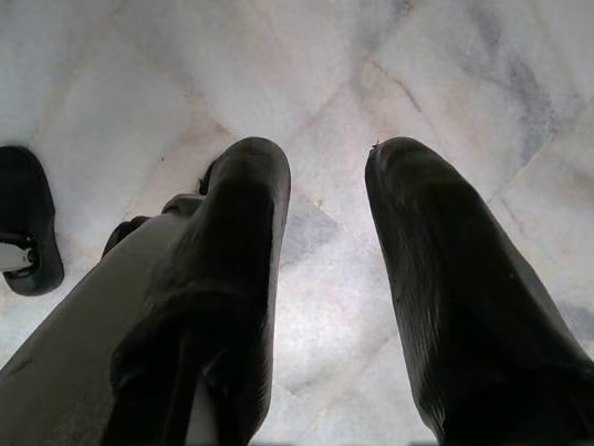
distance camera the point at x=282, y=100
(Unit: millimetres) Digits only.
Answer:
617
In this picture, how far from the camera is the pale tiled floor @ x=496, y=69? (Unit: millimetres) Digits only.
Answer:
635
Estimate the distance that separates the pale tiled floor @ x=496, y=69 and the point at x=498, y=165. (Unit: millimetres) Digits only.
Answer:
142
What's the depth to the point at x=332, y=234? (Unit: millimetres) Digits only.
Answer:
660
